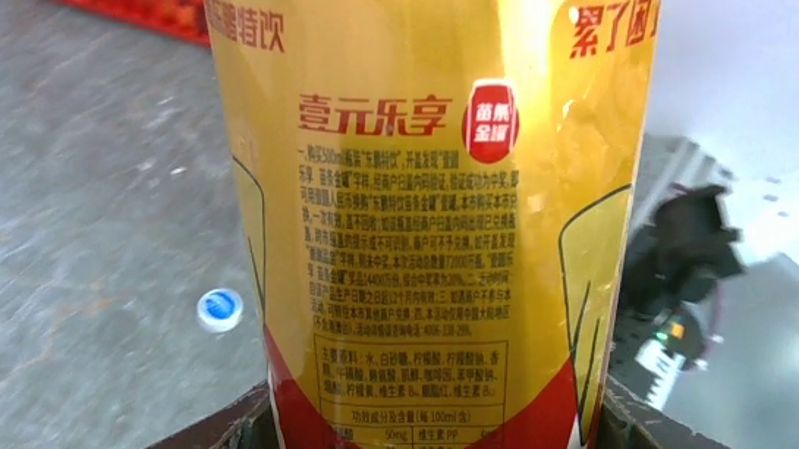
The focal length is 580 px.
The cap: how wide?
1.3 inches

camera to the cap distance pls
17.3 inches

